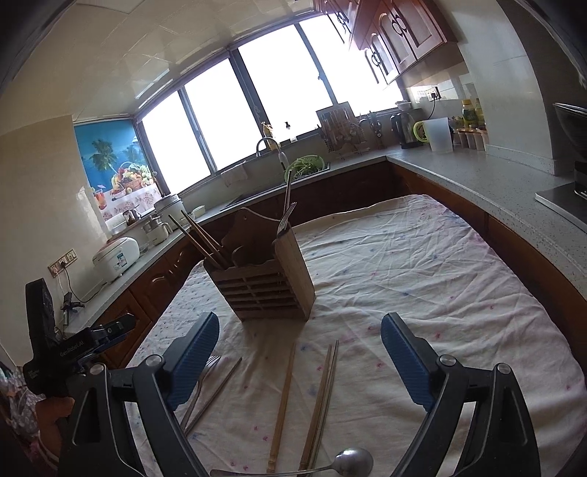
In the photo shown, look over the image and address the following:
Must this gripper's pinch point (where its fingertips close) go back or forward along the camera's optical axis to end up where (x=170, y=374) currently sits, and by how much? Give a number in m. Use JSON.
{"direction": "back", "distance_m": 0.066}

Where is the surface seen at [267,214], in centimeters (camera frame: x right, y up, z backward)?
(-19.9, 23.9, -142.7)

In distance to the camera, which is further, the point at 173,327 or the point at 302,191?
the point at 302,191

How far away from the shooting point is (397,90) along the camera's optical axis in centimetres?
146.9

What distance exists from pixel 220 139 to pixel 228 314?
80.15 inches

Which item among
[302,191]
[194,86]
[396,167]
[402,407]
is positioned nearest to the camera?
[402,407]

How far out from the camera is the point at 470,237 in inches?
13.38

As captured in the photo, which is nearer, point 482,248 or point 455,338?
point 455,338

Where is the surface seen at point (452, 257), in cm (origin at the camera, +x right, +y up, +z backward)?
(26.2, -1.0, -32.1)

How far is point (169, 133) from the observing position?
1.912m

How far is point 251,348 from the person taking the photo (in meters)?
0.333

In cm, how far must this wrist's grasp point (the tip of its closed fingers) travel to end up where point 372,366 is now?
16.5

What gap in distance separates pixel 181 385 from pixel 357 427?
19.3 centimetres

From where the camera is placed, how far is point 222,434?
20.0cm

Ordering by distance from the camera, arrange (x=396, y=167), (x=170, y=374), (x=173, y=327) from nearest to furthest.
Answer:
1. (x=170, y=374)
2. (x=173, y=327)
3. (x=396, y=167)

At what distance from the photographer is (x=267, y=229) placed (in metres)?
0.359

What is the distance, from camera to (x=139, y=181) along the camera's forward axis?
1844 mm

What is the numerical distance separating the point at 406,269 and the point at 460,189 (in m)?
0.295

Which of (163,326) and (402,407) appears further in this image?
(163,326)

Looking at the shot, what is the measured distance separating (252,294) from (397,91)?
2079 mm

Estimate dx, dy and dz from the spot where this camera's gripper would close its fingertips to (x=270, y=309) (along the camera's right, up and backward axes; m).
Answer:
(-0.048, -0.059, -0.235)

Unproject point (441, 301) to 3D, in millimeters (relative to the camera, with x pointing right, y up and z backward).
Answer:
(198, -68, -264)

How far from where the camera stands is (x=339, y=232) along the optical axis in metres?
0.581

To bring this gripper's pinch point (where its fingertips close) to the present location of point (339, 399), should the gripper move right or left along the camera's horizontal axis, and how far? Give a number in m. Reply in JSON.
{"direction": "right", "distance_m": 0.045}

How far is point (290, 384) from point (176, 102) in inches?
103.62

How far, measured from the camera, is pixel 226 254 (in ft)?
1.286

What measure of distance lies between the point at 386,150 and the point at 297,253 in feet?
4.303
